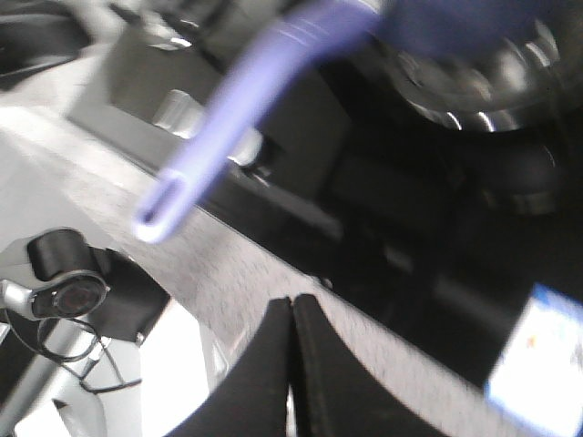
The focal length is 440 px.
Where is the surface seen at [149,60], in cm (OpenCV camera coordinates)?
(-20.8, -21.3, 64.4)

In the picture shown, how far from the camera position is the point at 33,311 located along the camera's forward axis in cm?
45.6

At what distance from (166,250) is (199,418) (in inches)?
14.23

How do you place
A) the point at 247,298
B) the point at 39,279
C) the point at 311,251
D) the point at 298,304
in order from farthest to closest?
the point at 39,279 > the point at 311,251 > the point at 247,298 > the point at 298,304

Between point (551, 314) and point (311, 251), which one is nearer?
point (551, 314)

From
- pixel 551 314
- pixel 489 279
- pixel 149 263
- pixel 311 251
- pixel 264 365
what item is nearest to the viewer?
pixel 264 365

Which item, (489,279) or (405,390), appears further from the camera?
(489,279)

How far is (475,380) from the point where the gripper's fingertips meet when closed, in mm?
184

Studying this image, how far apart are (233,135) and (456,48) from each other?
0.495 ft

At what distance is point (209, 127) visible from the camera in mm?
239

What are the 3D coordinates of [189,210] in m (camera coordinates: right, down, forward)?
(-0.055, 0.001, 0.229)

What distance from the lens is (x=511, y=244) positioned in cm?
27.9

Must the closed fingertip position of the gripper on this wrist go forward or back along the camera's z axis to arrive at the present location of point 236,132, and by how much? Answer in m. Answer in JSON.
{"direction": "forward", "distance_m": 0.119}

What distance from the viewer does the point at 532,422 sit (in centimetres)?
23.2

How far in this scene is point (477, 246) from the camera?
290mm

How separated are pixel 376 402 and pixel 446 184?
273mm

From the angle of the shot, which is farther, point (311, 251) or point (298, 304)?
point (311, 251)

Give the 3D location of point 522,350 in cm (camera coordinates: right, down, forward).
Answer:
(12.6, 7.8, 25.1)

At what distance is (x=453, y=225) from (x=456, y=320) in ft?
0.213

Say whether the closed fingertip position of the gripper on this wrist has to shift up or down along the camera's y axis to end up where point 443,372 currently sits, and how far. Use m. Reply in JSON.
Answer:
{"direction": "down", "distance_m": 0.059}

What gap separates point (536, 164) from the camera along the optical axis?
29.2 cm

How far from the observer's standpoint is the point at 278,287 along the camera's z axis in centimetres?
31.7

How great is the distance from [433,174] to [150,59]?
47.9 cm

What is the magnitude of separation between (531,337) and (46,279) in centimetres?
44.0

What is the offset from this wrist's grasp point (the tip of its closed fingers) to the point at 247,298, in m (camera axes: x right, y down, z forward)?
(-0.036, 0.035, 0.215)

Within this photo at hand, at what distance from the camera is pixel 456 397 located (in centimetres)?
24.3

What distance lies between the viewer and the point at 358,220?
347 mm
